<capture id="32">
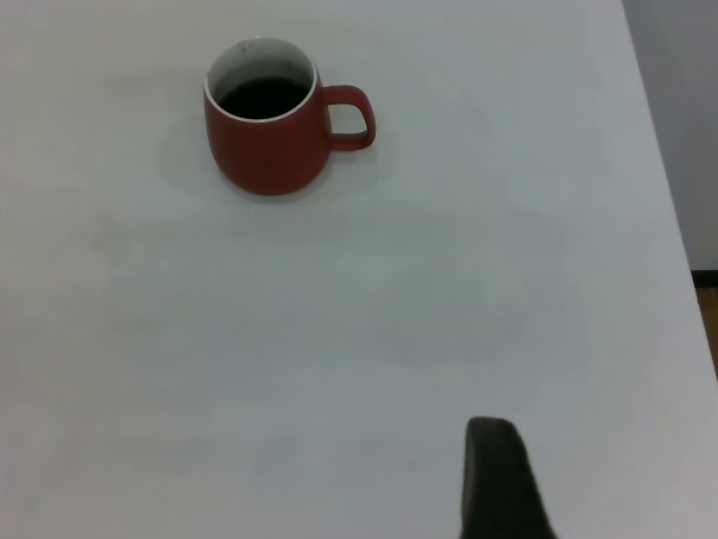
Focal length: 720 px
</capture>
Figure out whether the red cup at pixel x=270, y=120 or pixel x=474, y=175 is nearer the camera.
the red cup at pixel x=270, y=120
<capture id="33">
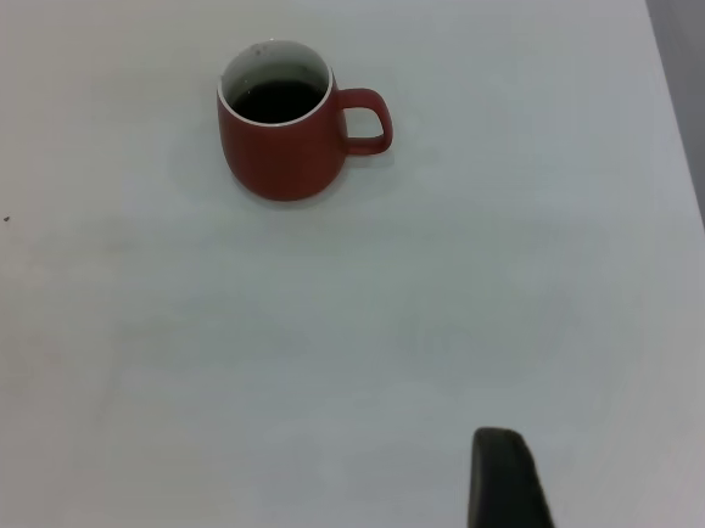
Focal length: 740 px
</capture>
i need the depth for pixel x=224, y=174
58.4 centimetres
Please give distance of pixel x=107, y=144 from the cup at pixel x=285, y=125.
18.5 centimetres
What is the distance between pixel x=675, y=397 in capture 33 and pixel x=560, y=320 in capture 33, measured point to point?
8.8 centimetres
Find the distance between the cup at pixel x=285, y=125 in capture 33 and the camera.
49.3 centimetres
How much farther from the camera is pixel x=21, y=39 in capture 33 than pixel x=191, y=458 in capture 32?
18.9 centimetres
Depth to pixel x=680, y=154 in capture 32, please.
106.8 centimetres
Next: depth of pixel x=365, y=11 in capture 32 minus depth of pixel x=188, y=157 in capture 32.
8.9 centimetres
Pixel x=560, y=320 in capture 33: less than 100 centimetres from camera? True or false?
true
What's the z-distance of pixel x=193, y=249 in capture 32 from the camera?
54.3 centimetres
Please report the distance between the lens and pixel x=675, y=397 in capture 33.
49.6 centimetres
